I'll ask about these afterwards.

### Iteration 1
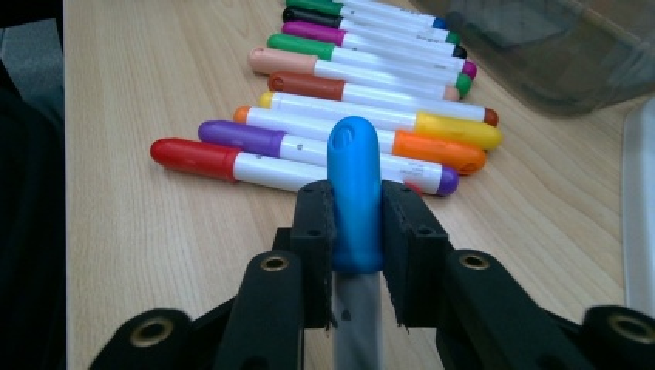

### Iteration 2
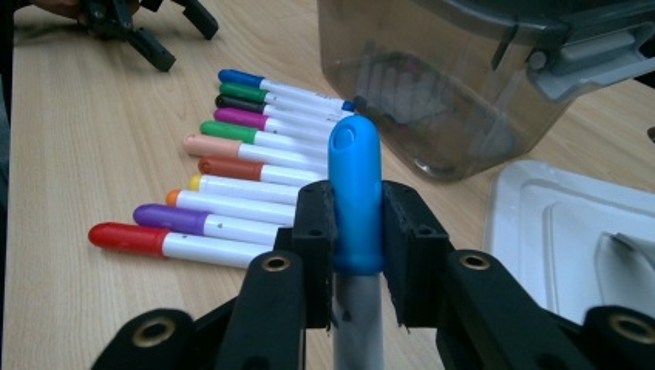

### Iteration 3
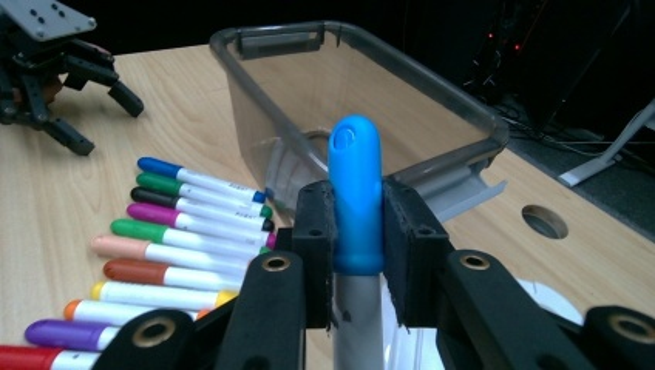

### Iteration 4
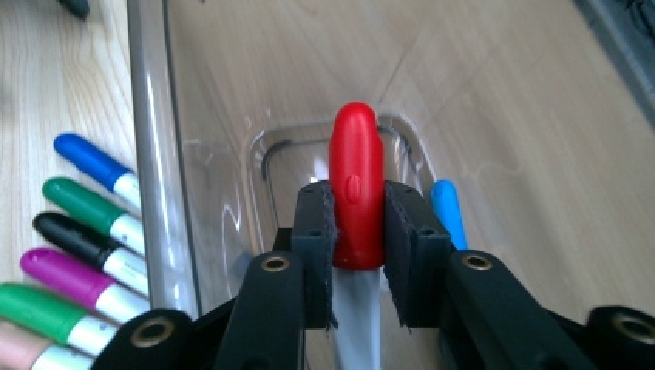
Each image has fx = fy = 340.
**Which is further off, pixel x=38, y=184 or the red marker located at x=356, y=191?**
pixel x=38, y=184

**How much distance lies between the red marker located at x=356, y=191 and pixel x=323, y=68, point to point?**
172 mm

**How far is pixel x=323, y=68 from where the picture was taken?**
247 mm

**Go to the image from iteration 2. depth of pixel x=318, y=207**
88 mm

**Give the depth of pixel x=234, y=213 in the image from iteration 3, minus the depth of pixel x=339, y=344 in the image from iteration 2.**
205 mm

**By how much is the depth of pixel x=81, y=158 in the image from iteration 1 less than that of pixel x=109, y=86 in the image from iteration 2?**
135 mm

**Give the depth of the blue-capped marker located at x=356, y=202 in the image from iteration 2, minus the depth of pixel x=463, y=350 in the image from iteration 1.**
32 mm

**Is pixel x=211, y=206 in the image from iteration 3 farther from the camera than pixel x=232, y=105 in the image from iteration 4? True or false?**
true

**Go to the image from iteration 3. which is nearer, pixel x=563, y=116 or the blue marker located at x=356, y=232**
the blue marker located at x=356, y=232

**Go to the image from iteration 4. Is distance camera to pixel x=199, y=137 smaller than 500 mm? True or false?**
true

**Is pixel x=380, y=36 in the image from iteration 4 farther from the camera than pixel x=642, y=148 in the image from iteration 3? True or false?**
false

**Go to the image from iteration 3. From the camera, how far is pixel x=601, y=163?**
1568 mm

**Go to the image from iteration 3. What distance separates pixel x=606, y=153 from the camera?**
1576 mm

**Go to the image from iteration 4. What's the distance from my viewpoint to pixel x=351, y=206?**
99 mm

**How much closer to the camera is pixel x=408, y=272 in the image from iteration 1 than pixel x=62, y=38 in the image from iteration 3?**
231 mm

